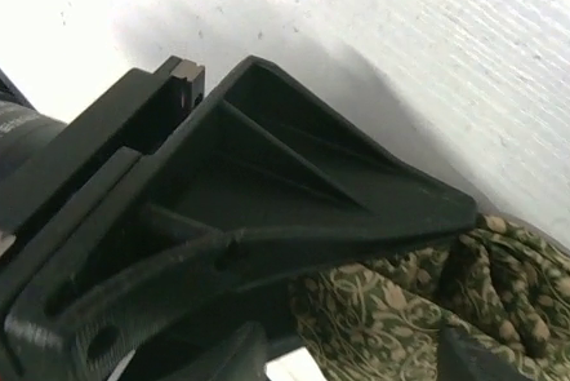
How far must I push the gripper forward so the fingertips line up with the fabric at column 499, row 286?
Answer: 2.7 centimeters
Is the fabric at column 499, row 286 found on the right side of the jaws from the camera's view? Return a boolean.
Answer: true
